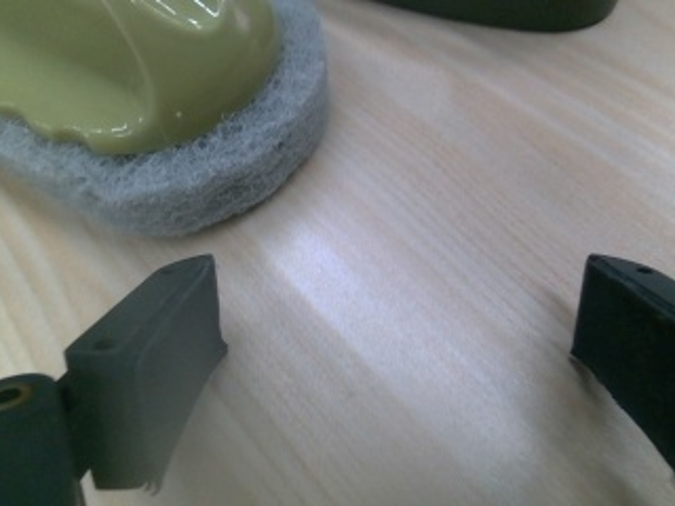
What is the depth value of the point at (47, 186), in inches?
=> Approximately 4.1in.
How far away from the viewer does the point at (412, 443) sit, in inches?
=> Approximately 3.6in.
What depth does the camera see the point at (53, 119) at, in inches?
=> Approximately 3.9in.
